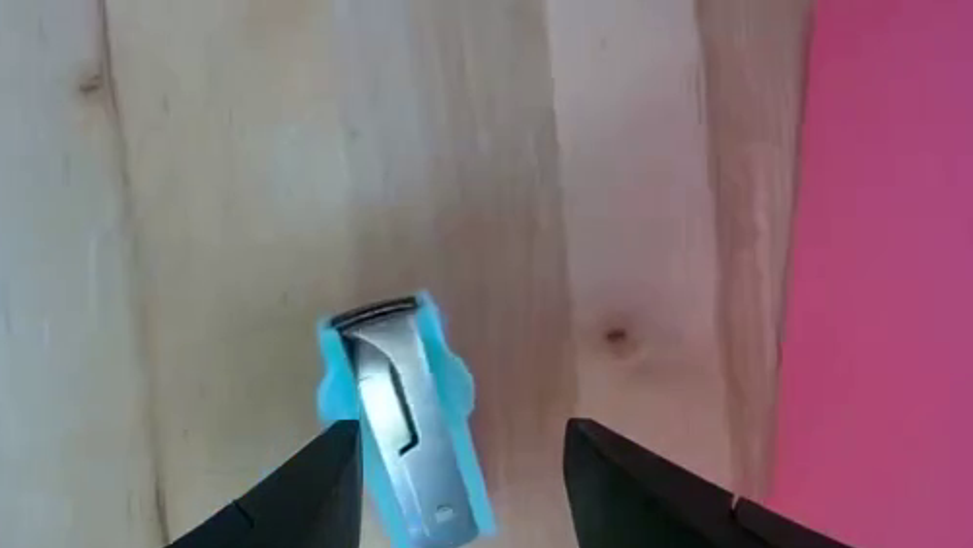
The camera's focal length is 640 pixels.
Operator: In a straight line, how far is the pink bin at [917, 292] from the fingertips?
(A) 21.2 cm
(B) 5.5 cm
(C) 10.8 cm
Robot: (C) 10.8 cm
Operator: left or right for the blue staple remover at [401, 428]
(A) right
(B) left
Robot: (B) left
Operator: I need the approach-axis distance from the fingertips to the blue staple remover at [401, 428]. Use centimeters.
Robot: 1.6 cm
